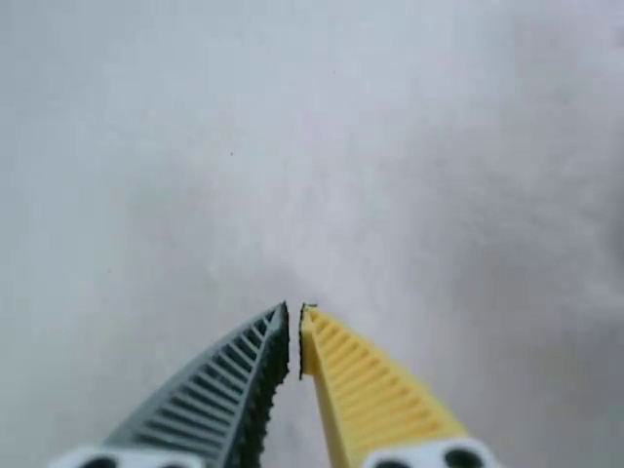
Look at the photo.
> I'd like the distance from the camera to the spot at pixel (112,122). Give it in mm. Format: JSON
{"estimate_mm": 238}
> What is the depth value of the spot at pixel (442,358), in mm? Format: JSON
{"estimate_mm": 173}
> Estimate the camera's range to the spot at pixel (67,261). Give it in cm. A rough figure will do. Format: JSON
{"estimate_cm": 20}
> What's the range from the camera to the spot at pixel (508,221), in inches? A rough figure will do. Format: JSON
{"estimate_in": 8}
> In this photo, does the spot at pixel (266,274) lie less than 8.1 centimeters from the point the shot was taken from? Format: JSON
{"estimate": false}
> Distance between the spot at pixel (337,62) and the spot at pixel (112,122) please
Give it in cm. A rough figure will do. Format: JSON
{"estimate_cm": 13}
